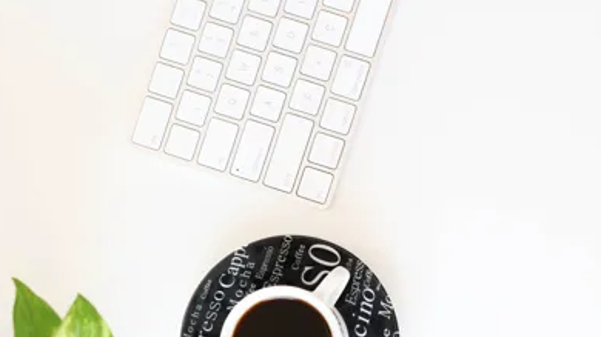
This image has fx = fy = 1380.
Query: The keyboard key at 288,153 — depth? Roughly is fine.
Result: 76cm
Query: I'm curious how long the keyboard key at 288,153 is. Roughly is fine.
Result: 4cm
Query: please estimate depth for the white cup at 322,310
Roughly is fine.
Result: 70cm
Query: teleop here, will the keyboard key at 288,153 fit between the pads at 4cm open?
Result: yep
